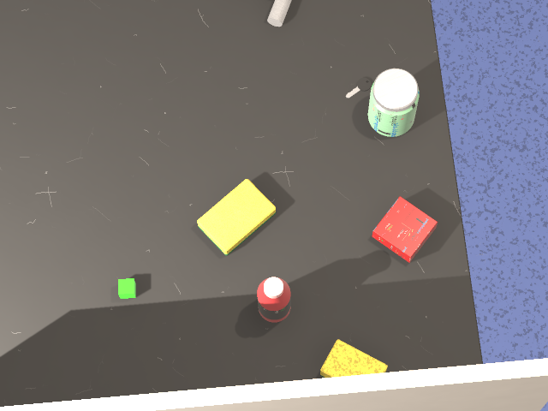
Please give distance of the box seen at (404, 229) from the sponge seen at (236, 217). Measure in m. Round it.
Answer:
About 0.3 m apart.
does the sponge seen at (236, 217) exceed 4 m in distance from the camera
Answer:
No.
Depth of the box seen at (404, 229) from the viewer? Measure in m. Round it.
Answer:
Depth: 2.2 m.
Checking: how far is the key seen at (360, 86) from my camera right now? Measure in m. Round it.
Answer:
I'd say 2.3 m.
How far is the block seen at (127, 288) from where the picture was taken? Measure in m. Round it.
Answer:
Estimated at 2.1 m.
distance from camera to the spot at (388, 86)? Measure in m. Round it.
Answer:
That's 2.2 m.
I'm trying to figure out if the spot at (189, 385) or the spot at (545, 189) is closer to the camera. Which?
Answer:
The spot at (189, 385) is in front.
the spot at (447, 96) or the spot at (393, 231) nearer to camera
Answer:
The spot at (393, 231) is nearer.
